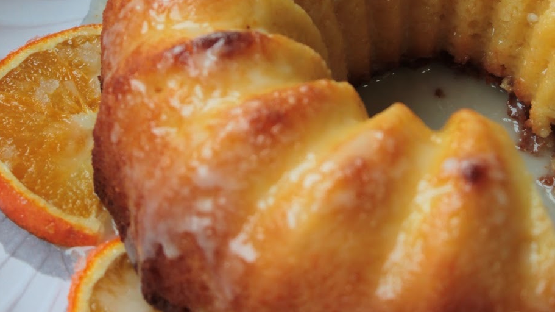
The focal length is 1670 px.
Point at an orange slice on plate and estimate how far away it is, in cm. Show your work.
Location: (41, 136)
Opposite edges: (37, 40), (47, 239)
Size in pixels = √((47 − 37)² + (239 − 40)²) = 199 px
Real size ≈ 5.4 cm
Depth = focal length × real size / size in pixels = 1670 × 5.4 / 199 = 45.3 cm
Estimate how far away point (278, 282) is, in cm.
37.9
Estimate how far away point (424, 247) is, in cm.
37.6
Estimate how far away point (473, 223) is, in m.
0.38
